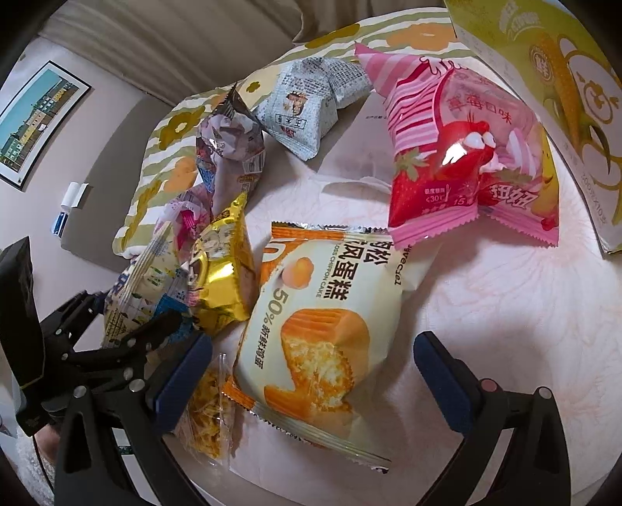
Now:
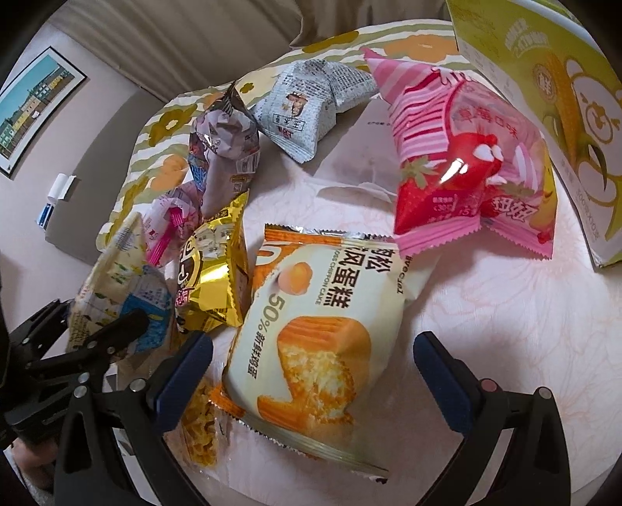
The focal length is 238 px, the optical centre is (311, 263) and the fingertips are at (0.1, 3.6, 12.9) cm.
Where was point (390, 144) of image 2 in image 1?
[387, 138]
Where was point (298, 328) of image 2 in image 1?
[300, 320]
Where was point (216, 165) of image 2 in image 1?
[223, 167]
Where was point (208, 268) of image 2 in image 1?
[214, 267]
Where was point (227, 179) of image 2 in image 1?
[234, 180]
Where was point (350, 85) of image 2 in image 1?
[348, 81]
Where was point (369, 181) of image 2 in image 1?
[369, 175]
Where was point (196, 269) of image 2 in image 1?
[203, 270]
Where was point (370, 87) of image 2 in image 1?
[368, 81]
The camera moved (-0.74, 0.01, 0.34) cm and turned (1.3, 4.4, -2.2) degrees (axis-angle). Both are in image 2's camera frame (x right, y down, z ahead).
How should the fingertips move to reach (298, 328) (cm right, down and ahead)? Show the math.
In image 1: (300, 320)
Lens distortion: small
Without the rotation = (300, 320) rotated by (-1.3, -4.4, 2.2) degrees = (279, 325)
Parallax in x = 279 - 298 = -19 px
Pixels from centre = 279 - 311 = -32 px
Depth = (focal length · move right - pixels from centre · move ahead) / parallax = (238 · (-0.74) - (-32) · 0.34) / (-19) = (-176.12 - (-10.88)) / (-19) = -165.24 / (-19) = 8.7 cm
Right of the camera = (x - centre x) · depth / focal length = (298 - 311) · 8.7 / 238 = -0.5 cm
Down from the camera = (y - centre y) · depth / focal length = (328 - 263) · 8.7 / 238 = 2.4 cm
From the fingertips = (right, down, depth) - fingertips = (-0.5, 2.4, 8.7) - (0.1, 3.6, 12.9) = (-0.6, -1.2, -4.2) cm
If I closed now, would that point be between the fingertips? no
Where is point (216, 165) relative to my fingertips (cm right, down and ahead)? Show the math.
In image 1: (223, 167)
Lens distortion: too large to triangulate
Depth ≈ 16.5 cm
Right of the camera ≈ -7.4 cm
Down from the camera ≈ -7.7 cm
From the fingertips = (right, down, depth) - fingertips = (-7.4, -7.7, 16.5) - (0.1, 3.6, 12.9) = (-7.5, -11.3, 3.6) cm
If I closed now, would that point be between the fingertips? no
